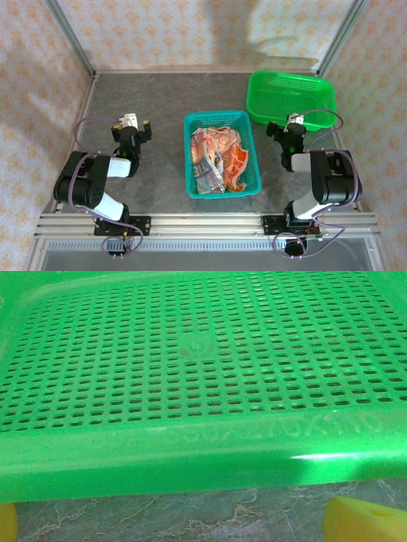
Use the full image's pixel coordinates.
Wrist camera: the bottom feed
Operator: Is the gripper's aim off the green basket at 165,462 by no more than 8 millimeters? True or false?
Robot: false
